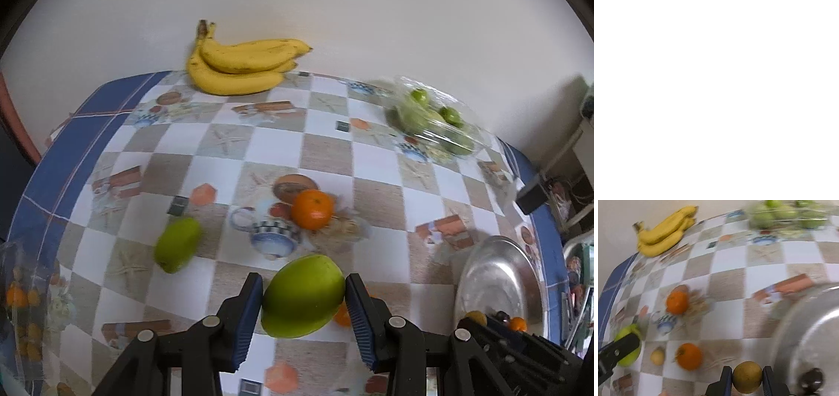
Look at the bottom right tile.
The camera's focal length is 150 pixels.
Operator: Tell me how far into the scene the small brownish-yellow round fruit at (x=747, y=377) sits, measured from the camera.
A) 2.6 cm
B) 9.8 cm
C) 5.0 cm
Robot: B
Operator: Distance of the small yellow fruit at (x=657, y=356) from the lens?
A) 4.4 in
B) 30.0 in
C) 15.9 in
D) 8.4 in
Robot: D
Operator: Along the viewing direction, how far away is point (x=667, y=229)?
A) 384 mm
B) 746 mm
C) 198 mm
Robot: A
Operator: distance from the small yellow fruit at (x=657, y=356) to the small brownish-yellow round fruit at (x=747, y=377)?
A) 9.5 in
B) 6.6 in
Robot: B
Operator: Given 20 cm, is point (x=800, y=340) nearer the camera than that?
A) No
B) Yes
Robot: B
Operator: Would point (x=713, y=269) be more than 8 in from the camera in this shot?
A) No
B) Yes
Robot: B
